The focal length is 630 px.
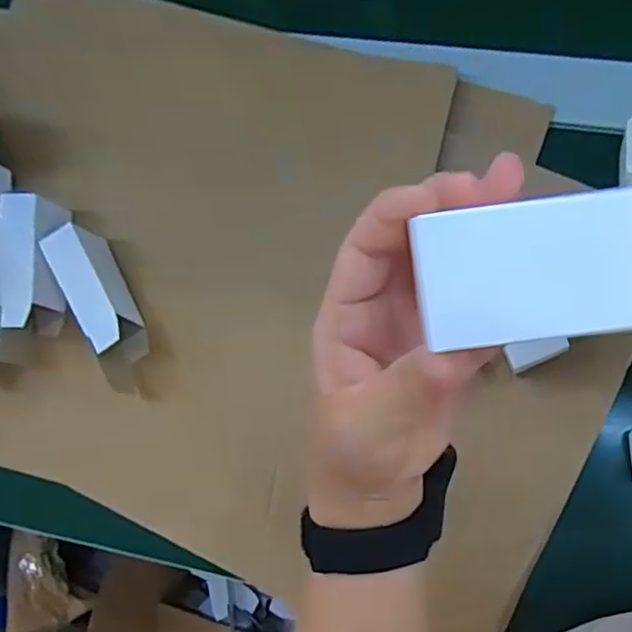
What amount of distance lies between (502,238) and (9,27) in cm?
56.7

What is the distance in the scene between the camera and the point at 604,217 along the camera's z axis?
0.198m

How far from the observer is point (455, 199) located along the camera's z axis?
0.208 meters

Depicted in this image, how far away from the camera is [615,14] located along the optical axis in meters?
0.553

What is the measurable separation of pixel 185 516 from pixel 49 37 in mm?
442

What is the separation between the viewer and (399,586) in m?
0.284

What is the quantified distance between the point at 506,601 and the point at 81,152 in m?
0.556

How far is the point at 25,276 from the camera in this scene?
56.8 cm

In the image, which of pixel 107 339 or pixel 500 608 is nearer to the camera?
pixel 500 608

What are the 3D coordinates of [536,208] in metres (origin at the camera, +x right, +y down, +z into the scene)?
(0.071, -0.033, 0.201)

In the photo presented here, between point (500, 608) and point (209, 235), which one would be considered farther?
point (209, 235)

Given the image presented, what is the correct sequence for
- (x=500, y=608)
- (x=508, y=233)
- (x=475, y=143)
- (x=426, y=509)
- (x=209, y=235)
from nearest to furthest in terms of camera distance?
(x=508, y=233), (x=426, y=509), (x=500, y=608), (x=475, y=143), (x=209, y=235)

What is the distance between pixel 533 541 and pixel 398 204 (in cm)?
33.3

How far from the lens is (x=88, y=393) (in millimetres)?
589

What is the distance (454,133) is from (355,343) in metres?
0.325

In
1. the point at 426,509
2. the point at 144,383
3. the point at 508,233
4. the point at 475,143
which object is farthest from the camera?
the point at 144,383

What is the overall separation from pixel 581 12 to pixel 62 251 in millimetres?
470

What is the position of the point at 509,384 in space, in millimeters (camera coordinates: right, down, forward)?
(149, 52, 459)

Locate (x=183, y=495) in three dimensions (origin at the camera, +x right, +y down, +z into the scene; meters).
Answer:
(-0.131, 0.186, 0.646)

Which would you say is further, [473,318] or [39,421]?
[39,421]

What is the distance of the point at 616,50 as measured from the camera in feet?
1.829

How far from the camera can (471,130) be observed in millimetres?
508

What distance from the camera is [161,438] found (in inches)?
25.15
